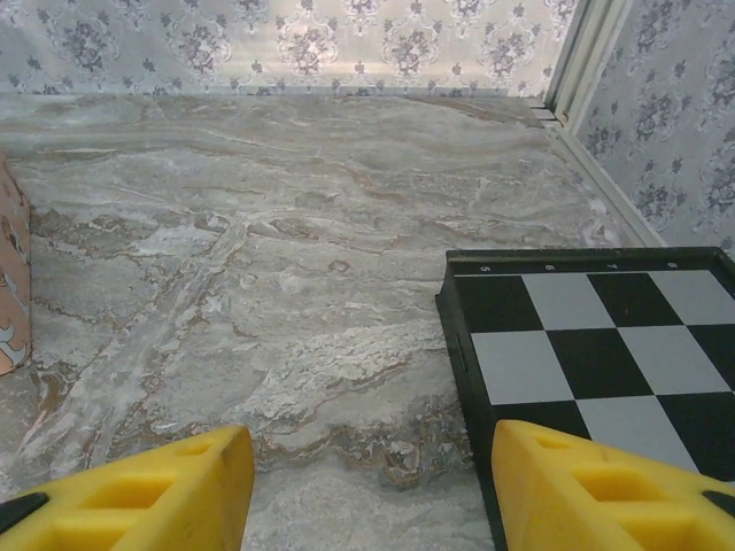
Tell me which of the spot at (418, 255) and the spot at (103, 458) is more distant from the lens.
the spot at (418, 255)
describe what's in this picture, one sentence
Two yellow gripper fingers reach over a grey-brown veined surface with a black-and-white checkered board on the right, part of a pinkish patterned object at the left edge, and floral wallpaper behind.
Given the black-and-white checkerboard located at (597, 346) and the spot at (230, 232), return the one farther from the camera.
the spot at (230, 232)
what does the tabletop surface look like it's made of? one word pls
Marble
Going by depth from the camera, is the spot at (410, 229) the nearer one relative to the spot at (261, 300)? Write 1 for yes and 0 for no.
0
